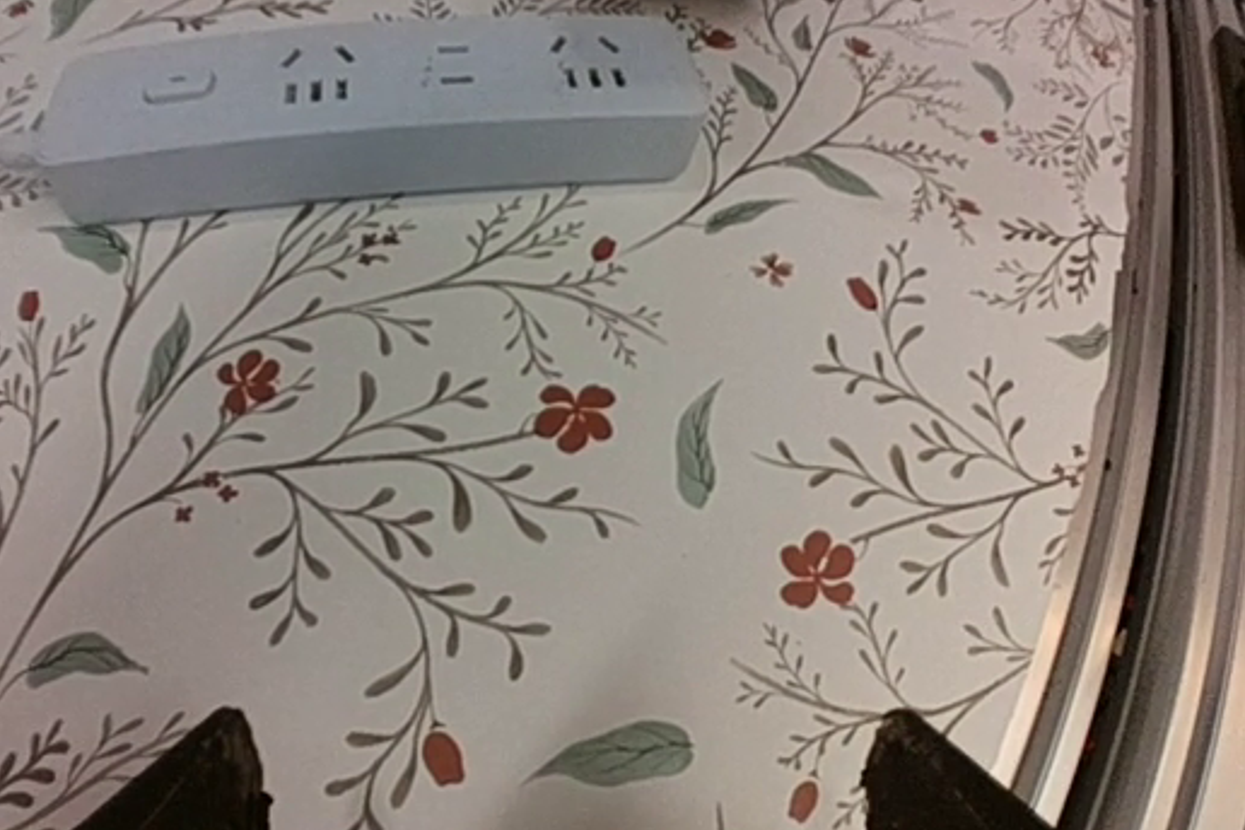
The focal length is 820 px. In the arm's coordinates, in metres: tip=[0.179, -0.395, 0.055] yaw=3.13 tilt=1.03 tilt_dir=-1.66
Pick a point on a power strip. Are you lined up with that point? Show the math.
Power strip: at (380, 126)
Going straight down, the gripper lands at: (529, 788)
Gap right in the picture ~ -0.041 m
Gap up in the picture ~ 0.138 m
Picture right, in the arm's axes = (cos(yaw), sin(yaw)) = (cos(3.13), sin(3.13)) = (-1.000, 0.012)
Picture up, in the arm's axes = (-sin(yaw), cos(yaw)) = (-0.012, -1.000)
Move = gap right * picture right + gap up * picture up = -0.041 * (-1.000, 0.012) + 0.138 * (-0.012, -1.000) = (0.039, -0.138) m
Goal = tip + move = (0.179, -0.395) + (0.039, -0.138) = (0.218, -0.533) m
Distance to move = sqrt(0.039**2 + (-0.138)**2) = 0.143 m
Lined up (within 0.02 m)? 0.143 >= 0.02, so no
